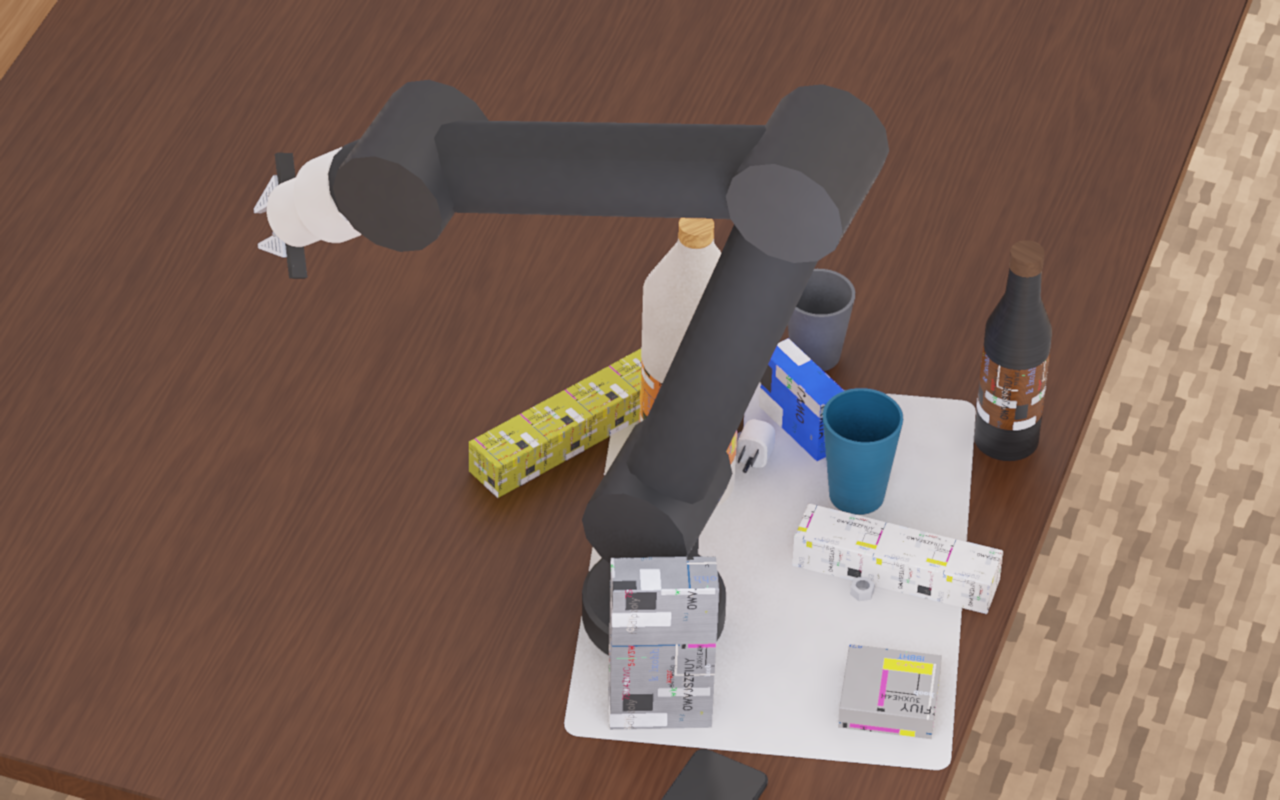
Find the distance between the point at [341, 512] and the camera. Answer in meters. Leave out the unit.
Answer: 3.81
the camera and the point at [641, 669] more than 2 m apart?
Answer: Yes
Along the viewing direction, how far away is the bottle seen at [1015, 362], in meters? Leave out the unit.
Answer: 3.79
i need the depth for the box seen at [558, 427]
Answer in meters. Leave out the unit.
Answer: 3.84
